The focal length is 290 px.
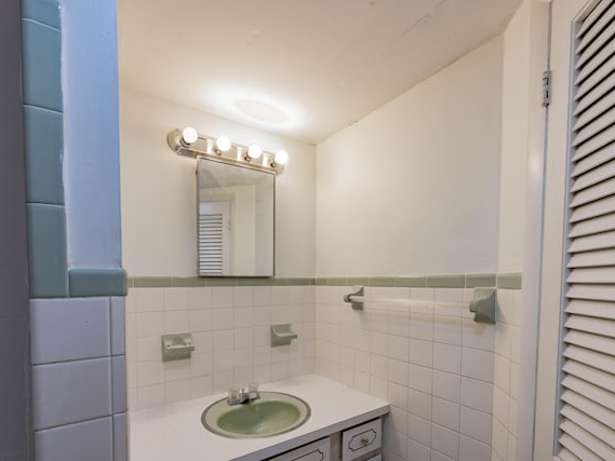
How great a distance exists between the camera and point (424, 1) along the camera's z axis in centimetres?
87

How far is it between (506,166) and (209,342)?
1464 millimetres

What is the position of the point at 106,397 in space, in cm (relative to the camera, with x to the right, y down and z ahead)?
(-33, 27, 49)

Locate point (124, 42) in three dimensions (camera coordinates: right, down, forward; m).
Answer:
(-0.65, -0.67, 1.07)

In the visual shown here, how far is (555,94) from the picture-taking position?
744 mm

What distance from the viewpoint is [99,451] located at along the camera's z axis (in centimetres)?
49

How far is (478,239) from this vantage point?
1.03 meters

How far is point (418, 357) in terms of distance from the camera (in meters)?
1.20

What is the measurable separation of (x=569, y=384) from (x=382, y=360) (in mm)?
784

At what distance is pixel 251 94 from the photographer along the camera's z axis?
1385 mm

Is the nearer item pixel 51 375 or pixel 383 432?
pixel 51 375

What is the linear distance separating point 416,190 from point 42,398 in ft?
4.12

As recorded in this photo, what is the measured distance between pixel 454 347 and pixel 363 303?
1.59 feet

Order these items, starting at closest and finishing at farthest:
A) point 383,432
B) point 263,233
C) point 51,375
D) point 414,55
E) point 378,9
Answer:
point 51,375, point 378,9, point 414,55, point 383,432, point 263,233

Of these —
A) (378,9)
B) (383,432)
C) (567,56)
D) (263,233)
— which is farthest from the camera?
(263,233)

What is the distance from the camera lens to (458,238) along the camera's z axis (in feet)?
3.56

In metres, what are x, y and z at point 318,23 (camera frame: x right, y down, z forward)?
(0.04, -0.69, 0.97)

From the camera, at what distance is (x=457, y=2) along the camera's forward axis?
867mm

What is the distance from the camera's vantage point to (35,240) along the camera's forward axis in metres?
0.46

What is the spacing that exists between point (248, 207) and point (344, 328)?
0.85 m

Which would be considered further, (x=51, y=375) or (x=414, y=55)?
(x=414, y=55)

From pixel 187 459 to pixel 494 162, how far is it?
142 cm

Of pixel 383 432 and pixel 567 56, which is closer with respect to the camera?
pixel 567 56
